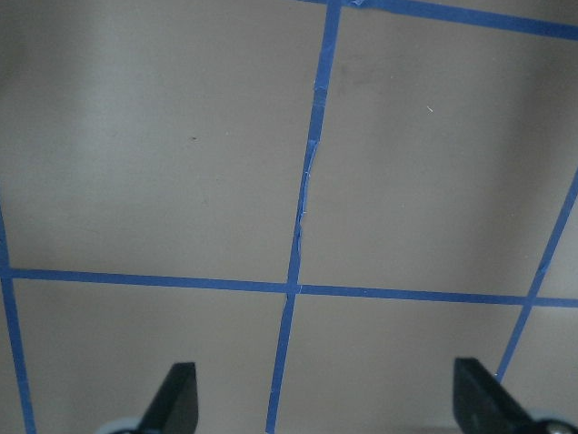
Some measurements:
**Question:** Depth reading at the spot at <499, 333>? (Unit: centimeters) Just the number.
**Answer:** 42.6

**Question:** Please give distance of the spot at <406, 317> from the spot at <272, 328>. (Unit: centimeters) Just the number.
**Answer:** 13.0

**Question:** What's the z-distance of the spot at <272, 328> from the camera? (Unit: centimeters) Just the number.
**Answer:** 39.9

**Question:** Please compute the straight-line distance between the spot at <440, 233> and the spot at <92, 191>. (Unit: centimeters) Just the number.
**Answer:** 29.4

